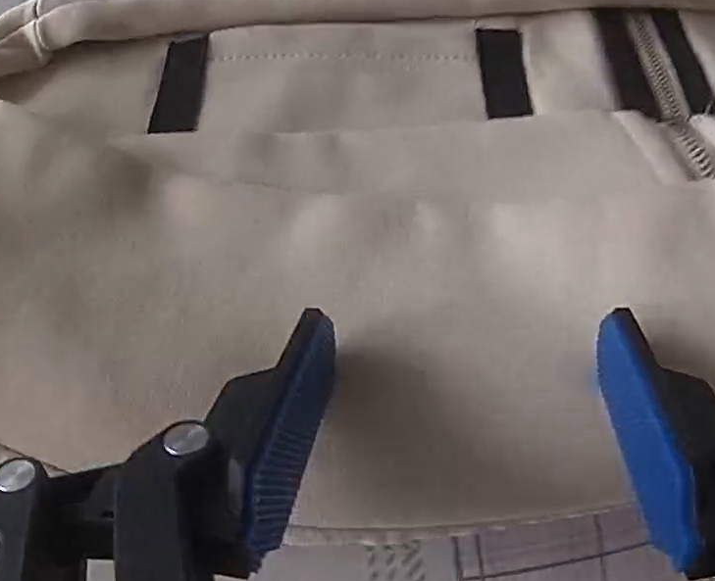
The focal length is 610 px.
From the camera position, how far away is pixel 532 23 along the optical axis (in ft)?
0.615

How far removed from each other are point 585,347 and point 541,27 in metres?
0.122

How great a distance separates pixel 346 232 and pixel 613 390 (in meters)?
0.072

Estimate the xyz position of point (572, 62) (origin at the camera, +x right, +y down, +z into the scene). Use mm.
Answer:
(70, -75, 179)

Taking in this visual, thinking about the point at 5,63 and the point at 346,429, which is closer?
the point at 346,429

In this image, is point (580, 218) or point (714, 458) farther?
point (580, 218)

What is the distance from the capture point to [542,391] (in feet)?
0.398

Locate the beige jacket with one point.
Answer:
[459, 246]

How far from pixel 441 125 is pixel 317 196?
44mm

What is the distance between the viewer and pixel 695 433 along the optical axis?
0.076 metres

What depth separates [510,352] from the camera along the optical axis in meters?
0.126

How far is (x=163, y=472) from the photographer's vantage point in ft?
0.253

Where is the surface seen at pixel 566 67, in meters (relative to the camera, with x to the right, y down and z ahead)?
(0.067, -0.072, 0.178)

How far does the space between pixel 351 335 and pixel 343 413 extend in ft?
0.057

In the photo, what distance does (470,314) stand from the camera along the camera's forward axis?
0.131 metres

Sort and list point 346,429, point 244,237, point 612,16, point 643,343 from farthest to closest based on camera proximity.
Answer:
point 612,16, point 244,237, point 346,429, point 643,343

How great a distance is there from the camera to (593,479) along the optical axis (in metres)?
0.117

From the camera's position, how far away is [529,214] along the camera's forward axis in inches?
5.53
